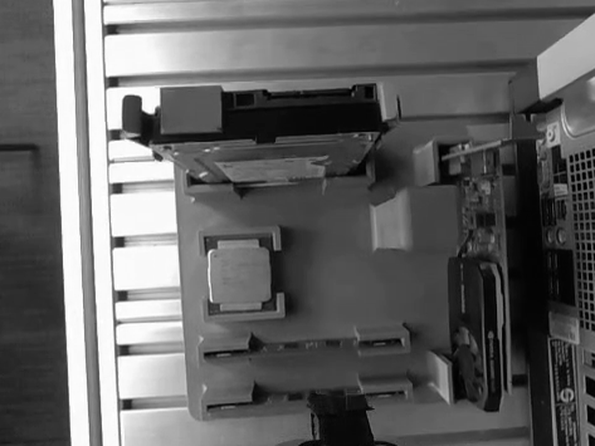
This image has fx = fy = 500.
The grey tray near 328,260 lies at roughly 36.0 cm from the camera.
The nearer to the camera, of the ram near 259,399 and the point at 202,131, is the point at 202,131.
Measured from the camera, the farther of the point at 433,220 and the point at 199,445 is the point at 199,445.
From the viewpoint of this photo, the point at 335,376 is 35.6 cm away.
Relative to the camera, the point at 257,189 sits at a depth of 36.2 cm.
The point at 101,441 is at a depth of 36.7 cm.
